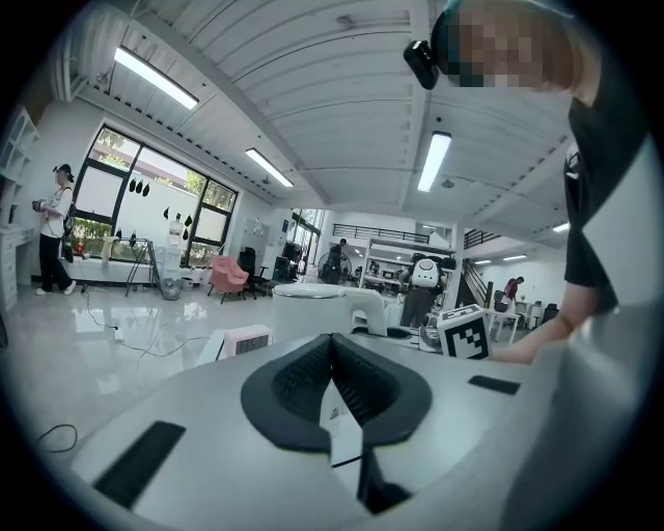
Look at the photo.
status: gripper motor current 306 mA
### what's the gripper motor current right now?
the gripper motor current is 306 mA.

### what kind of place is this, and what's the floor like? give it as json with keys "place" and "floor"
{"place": "large indoor workspace", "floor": "shiny, light-coloured"}

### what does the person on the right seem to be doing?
they seem to be reaching toward a table and handling something near a block with a black and white marker on it.

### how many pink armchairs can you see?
just one

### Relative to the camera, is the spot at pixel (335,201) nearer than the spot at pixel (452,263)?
Nope.

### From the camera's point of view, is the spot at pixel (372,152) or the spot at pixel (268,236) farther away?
The spot at pixel (268,236), it's more distant.

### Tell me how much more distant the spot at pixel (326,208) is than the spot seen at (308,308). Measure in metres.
That's about 3.90m.

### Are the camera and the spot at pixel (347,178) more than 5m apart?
Nope.

